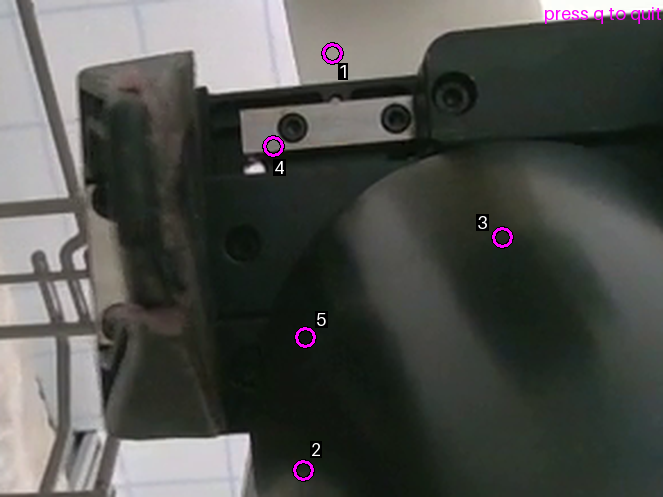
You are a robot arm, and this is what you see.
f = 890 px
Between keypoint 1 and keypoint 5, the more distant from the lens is keypoint 1.
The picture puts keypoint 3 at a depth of 0.101 m.
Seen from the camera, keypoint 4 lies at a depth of 0.169 m.
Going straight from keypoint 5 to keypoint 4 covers 0.065 m.
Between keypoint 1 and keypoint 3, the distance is 0.105 m.
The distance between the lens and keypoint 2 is 0.087 m.
